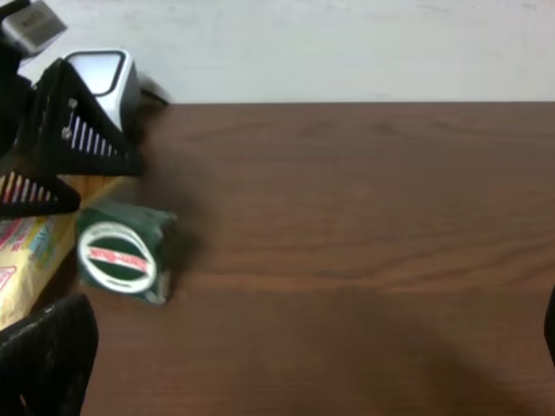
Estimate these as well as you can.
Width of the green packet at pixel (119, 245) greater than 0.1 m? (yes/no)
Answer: no
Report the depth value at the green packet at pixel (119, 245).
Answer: I'd estimate 28.3 cm.
